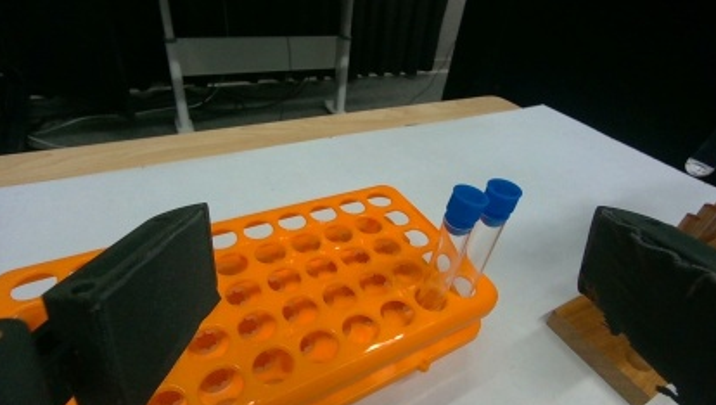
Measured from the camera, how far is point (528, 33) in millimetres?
1165

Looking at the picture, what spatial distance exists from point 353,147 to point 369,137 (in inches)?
1.42

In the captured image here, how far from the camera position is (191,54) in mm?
1530

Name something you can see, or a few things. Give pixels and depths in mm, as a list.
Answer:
- orange rack (315,308): 195 mm

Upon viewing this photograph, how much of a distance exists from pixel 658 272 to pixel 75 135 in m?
1.977

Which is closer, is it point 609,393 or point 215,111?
point 609,393

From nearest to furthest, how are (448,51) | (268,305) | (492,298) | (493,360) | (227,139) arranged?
(268,305) → (492,298) → (493,360) → (227,139) → (448,51)

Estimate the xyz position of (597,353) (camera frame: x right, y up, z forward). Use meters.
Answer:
(0.150, -0.095, 0.231)

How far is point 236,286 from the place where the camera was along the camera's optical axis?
0.200 metres

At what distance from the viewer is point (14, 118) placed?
139.7 cm

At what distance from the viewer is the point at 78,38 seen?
1357mm

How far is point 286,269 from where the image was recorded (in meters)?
0.213

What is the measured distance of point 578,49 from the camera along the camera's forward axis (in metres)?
1.024

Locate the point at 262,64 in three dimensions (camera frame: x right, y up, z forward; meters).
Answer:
(-0.430, 0.616, 1.689)

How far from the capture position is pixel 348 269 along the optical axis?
0.713 feet

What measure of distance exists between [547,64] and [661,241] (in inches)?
49.22

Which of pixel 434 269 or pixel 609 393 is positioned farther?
pixel 609 393

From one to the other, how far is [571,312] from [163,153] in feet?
1.363
